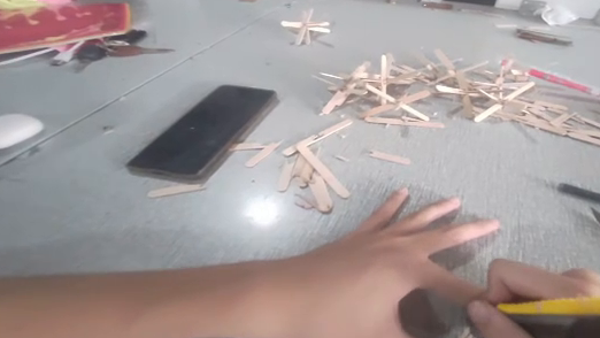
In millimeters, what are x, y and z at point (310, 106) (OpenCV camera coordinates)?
(10, -99, 442)

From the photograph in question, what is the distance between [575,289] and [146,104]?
1.573ft

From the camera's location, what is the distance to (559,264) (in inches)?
10.95

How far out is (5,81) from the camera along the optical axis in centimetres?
53.9

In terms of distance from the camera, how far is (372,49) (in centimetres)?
53.2

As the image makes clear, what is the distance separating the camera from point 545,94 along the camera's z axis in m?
0.406

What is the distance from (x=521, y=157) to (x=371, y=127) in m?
0.167

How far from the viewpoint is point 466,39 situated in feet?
1.721

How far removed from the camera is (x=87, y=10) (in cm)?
72.3

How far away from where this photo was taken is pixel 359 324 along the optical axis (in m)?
0.239

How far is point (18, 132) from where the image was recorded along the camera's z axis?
45.8cm

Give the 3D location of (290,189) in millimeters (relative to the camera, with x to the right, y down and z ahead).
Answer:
(-6, 22, 362)

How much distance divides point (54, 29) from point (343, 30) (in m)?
0.509

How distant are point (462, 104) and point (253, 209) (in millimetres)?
272

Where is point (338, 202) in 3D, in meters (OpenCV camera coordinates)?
(0.036, 0.038, 0.346)

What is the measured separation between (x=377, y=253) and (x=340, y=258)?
0.080 ft

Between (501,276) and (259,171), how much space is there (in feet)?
0.777

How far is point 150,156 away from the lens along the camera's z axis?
406mm
